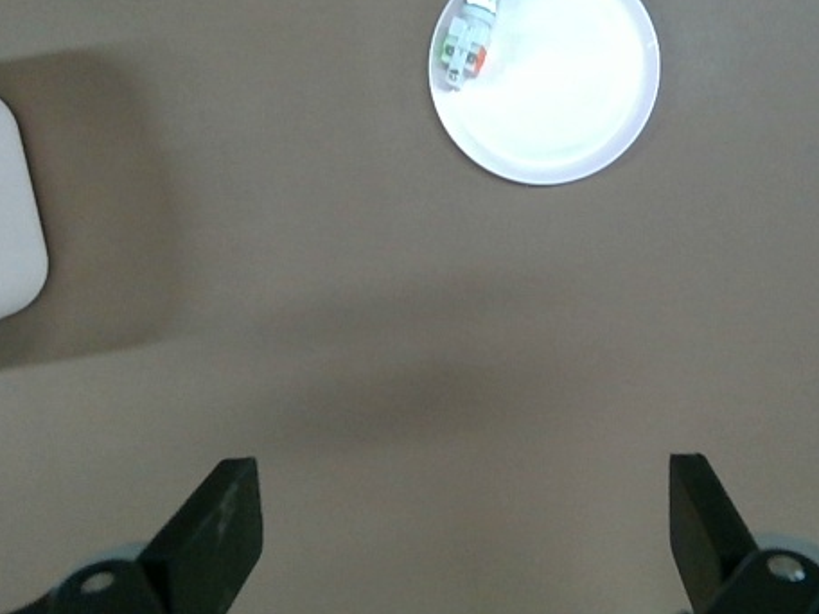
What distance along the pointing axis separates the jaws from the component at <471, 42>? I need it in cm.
39.1 centimeters
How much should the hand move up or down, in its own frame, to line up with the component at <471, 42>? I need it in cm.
15.0 centimeters up
